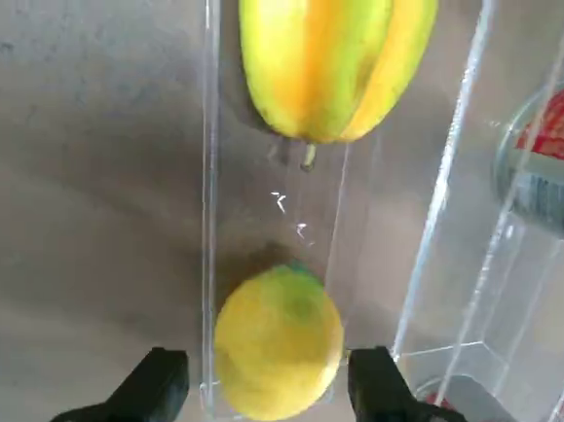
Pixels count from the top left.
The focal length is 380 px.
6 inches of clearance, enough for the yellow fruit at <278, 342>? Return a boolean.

true

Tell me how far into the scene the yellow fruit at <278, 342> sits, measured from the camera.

6.2 inches

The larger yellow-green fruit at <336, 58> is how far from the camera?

4.6 inches

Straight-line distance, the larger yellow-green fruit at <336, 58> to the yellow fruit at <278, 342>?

4.3 inches

